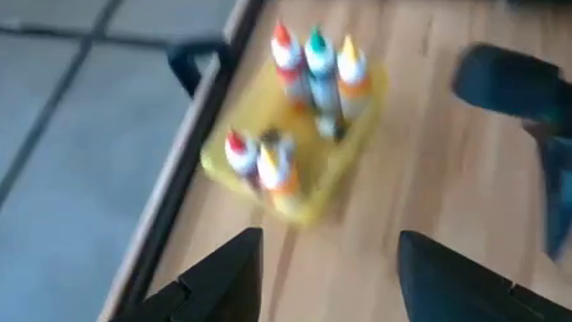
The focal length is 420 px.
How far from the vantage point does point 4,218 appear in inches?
64.73

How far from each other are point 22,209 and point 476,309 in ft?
6.263

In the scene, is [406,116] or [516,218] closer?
[516,218]

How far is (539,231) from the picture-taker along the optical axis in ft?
1.252

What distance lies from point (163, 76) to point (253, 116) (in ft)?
4.791

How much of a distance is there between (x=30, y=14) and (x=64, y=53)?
1.469 ft

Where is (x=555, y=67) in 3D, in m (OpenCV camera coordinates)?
(0.132, -0.046, 0.200)

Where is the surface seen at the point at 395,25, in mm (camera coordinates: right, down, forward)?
(141, -174, 539)

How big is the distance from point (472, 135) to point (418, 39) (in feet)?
0.493

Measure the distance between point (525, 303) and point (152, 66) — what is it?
6.368 feet

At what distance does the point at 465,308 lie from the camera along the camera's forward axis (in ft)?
0.233

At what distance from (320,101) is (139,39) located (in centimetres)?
173.2

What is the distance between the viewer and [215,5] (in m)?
1.957

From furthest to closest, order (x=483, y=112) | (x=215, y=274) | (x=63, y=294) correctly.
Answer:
(x=63, y=294), (x=483, y=112), (x=215, y=274)

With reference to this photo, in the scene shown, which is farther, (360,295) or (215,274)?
(360,295)

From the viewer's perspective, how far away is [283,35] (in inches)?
17.12

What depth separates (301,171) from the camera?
1.525 ft

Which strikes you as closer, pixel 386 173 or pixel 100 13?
pixel 386 173

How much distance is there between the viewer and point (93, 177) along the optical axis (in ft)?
5.373

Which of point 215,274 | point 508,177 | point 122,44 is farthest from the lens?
point 122,44

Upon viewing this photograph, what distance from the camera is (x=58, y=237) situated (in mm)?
1541

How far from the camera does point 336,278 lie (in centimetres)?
40.4

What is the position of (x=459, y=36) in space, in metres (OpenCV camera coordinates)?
(0.213, -0.152, 0.508)
